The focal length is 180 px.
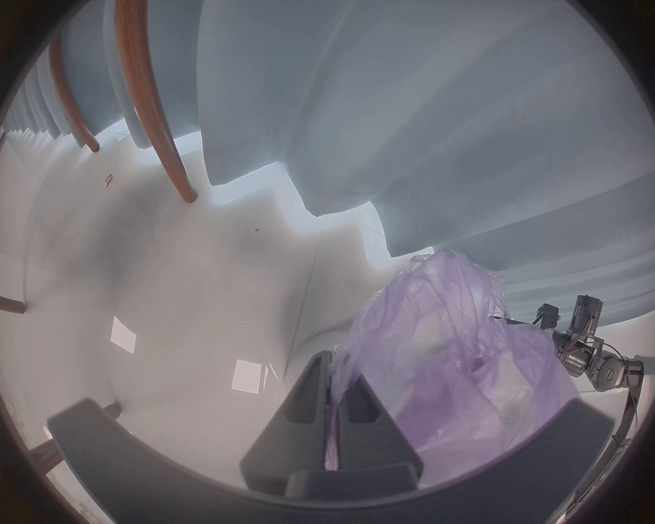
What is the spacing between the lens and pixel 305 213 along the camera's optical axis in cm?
35.5

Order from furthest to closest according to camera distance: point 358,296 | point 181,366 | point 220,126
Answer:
point 358,296 → point 181,366 → point 220,126

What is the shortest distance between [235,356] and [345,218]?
0.348 m

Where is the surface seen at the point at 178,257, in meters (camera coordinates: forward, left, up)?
(0.244, 0.245, 0.008)

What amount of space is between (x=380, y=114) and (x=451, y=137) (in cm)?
13.1

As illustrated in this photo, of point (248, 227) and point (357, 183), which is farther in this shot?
point (248, 227)

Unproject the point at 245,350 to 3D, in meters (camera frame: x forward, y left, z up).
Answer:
(0.259, 0.134, -0.146)

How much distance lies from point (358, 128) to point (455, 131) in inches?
5.20

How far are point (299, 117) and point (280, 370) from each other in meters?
0.403

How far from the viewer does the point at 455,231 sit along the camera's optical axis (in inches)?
9.59

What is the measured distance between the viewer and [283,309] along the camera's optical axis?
30.0 cm

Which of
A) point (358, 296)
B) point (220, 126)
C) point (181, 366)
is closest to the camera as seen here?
point (220, 126)

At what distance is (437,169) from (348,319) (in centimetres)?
31.1

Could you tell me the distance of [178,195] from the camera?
0.848 ft

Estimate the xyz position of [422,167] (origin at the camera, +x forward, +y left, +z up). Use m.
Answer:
(0.242, -0.154, 0.151)

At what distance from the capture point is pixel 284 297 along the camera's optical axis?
305mm

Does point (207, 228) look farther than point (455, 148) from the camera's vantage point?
Yes

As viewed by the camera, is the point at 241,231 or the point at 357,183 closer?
the point at 357,183

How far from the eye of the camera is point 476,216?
20.7 cm

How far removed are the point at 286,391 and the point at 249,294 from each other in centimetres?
18.7

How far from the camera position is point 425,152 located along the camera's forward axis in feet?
0.676

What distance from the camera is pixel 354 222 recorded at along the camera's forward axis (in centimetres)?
40.0

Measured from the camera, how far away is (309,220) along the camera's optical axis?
1.167ft
